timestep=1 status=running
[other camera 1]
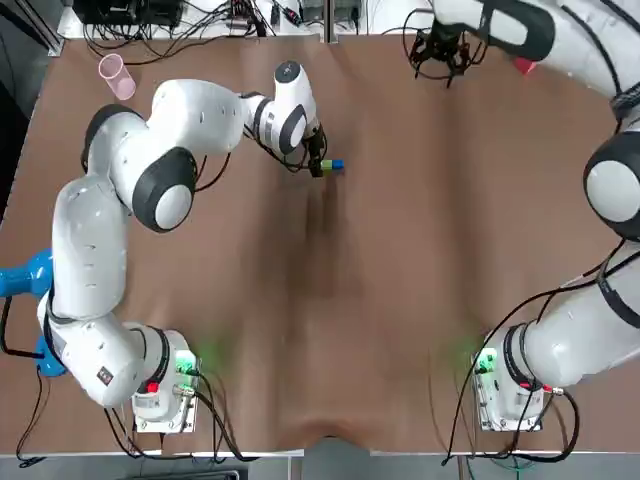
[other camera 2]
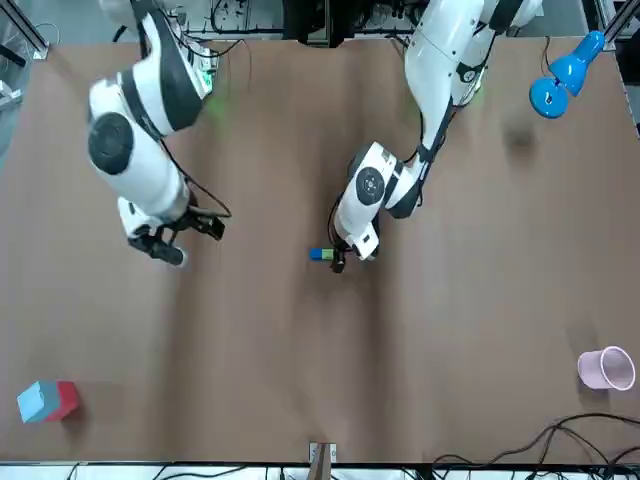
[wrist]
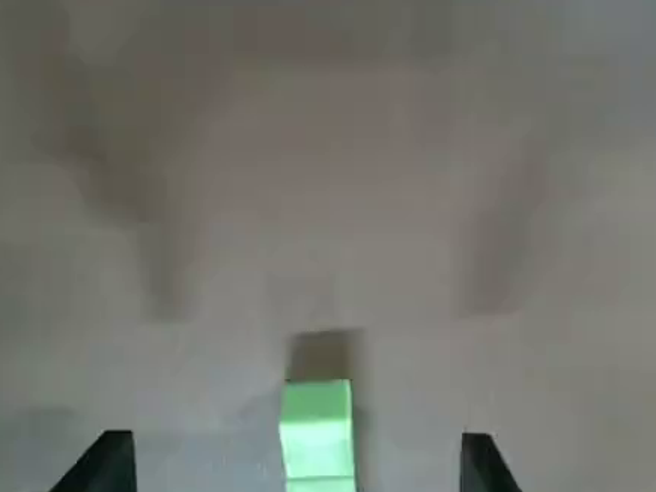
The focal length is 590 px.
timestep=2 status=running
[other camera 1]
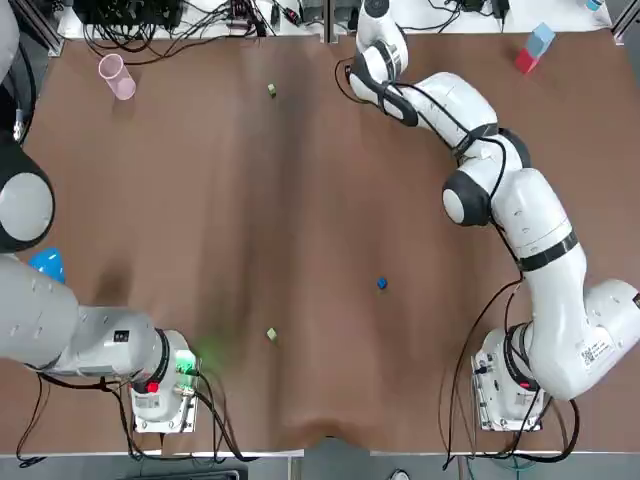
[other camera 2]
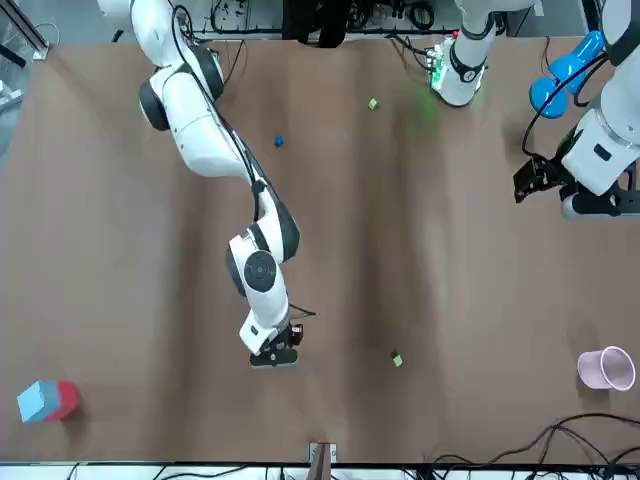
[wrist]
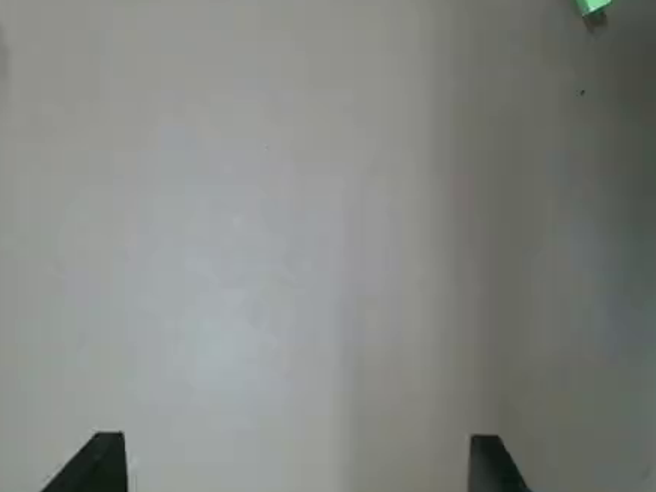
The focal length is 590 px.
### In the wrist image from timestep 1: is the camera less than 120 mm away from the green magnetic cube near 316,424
no

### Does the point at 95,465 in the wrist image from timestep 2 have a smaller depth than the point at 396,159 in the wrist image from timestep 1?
yes

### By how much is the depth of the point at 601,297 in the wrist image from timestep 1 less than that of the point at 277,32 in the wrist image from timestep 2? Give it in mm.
387 mm

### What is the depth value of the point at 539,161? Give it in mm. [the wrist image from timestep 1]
about 151 mm

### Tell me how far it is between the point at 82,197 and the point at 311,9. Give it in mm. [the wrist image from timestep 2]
about 291 mm

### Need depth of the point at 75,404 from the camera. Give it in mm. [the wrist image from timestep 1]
about 179 mm

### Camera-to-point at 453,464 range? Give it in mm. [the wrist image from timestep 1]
about 187 mm

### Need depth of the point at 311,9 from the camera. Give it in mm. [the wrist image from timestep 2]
about 548 mm

